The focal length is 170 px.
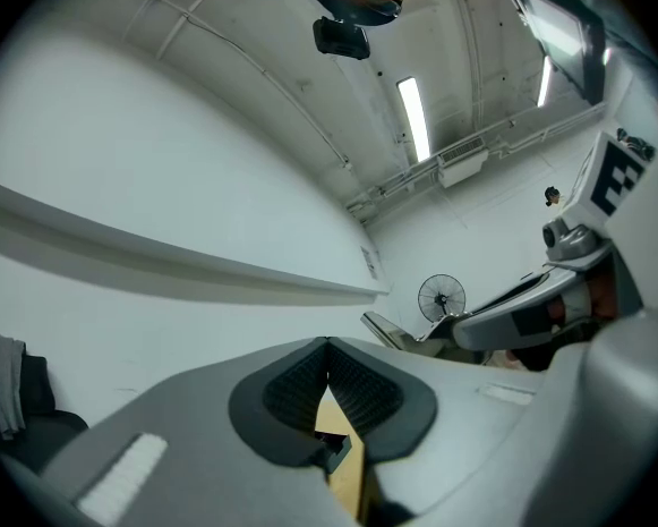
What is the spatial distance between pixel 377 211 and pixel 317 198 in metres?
1.792

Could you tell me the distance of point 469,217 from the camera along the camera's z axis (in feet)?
7.991

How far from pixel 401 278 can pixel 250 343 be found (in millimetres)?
2710

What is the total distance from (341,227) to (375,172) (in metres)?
1.132

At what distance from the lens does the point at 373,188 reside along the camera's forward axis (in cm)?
265.9

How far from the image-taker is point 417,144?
185.6cm

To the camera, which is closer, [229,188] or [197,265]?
[197,265]

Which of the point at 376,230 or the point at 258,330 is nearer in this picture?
the point at 258,330

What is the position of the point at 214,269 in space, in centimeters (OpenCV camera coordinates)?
(-53.8, 3.0, 72.0)

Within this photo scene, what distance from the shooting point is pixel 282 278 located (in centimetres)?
101.5

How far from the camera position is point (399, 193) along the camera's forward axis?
116.07 inches

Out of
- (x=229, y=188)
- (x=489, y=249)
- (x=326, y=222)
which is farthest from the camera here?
(x=489, y=249)

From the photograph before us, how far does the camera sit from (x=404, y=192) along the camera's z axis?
293.9 cm

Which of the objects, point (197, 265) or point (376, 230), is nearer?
point (197, 265)

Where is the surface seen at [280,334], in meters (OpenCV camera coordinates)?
(-0.274, 0.404, 0.910)

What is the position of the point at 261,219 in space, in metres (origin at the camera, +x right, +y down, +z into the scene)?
(-0.396, -0.256, 0.937)

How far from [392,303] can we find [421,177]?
2258 mm

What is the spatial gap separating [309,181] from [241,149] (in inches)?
39.81

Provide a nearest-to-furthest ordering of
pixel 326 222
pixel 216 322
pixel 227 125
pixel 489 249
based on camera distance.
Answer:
1. pixel 216 322
2. pixel 227 125
3. pixel 326 222
4. pixel 489 249

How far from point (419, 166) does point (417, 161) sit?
0.194 m

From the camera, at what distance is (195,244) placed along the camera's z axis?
1.800 ft

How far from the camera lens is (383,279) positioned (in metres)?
2.820

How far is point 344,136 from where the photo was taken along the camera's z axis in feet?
5.972
